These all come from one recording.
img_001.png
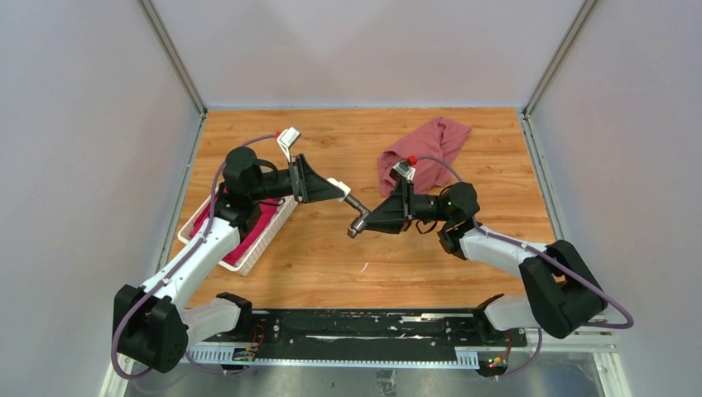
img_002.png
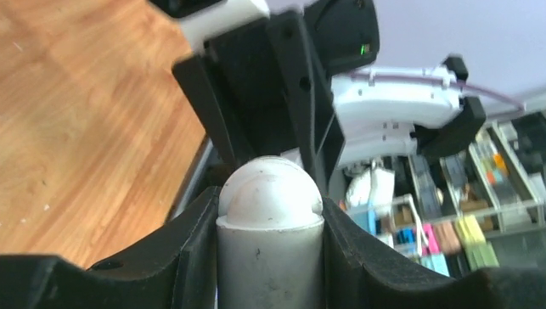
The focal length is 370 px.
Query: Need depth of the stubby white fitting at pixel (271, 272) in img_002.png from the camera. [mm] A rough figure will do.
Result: 108 millimetres.
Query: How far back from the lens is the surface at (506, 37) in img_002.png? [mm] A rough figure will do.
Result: 709 millimetres.
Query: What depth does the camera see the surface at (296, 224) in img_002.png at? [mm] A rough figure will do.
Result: 112 millimetres.
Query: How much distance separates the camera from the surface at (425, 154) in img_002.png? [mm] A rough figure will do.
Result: 500 millimetres.
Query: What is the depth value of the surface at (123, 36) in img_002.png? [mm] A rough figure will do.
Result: 543 millimetres.
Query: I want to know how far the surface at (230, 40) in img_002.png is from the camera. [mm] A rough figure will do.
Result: 236 millimetres.
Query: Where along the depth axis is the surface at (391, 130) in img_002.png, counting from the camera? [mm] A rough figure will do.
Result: 496 millimetres.
